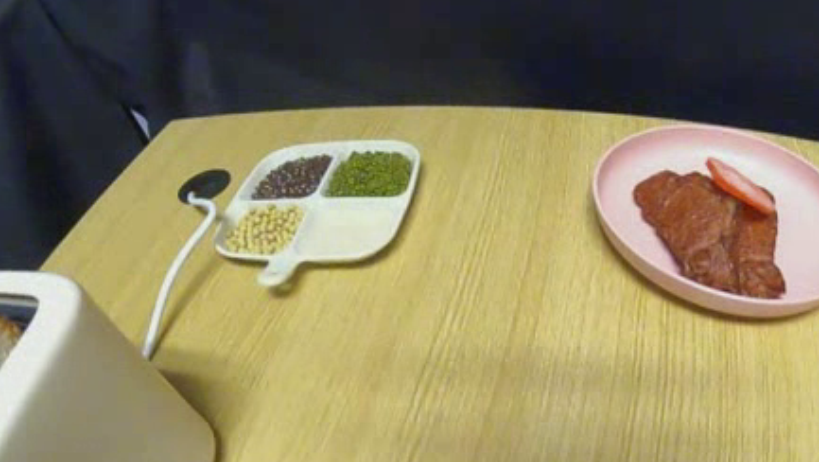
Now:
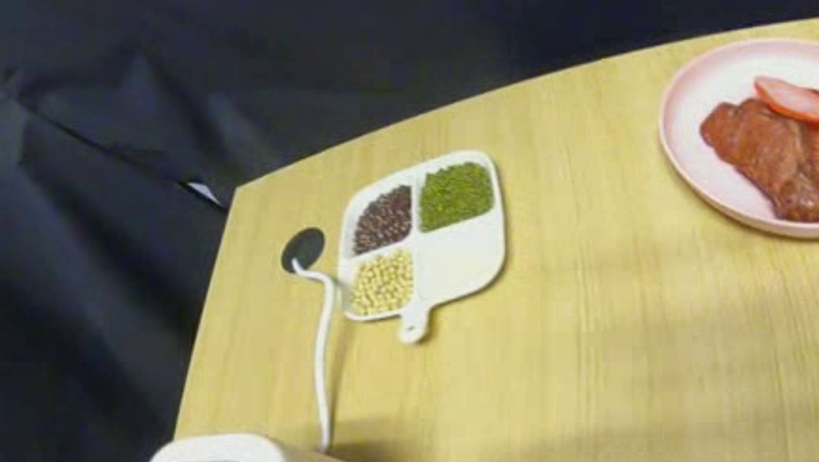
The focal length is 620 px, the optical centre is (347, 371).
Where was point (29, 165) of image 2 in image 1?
[0, 34]
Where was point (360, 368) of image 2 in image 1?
[208, 301]
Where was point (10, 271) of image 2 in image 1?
out of view
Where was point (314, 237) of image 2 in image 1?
[220, 178]
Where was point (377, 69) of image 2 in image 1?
[359, 58]
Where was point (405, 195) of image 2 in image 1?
[324, 163]
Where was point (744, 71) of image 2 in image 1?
[702, 151]
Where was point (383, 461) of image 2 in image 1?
[190, 392]
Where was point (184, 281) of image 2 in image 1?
[78, 187]
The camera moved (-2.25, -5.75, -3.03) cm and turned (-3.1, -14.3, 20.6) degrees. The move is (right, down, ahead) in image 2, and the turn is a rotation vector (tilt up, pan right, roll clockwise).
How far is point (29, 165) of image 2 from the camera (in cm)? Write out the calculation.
In image 1: (0, 34)
Lens distortion: too large to triangulate
Depth ≈ 78.9 cm
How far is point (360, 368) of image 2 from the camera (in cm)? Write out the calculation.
In image 1: (208, 301)
Lens distortion: too large to triangulate
Depth ≈ 50.2 cm
